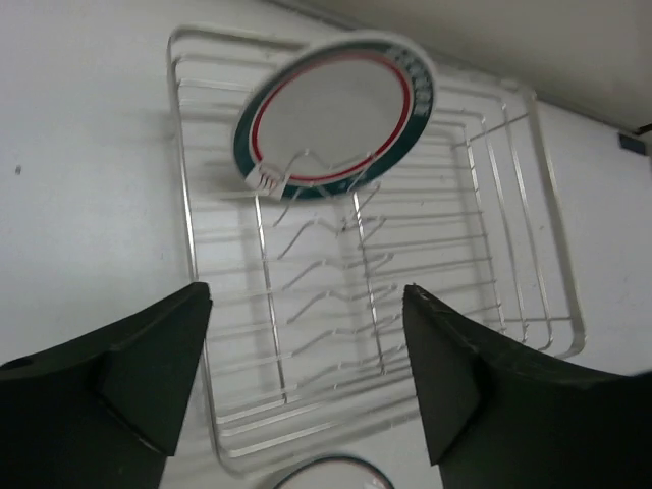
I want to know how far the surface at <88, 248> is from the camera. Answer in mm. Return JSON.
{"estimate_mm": 325}
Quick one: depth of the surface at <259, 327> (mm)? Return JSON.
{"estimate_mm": 381}
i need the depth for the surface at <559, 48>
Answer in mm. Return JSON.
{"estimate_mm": 571}
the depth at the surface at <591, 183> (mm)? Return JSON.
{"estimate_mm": 695}
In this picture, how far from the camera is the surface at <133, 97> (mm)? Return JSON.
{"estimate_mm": 360}
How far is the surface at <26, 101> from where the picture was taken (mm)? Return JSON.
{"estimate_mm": 322}
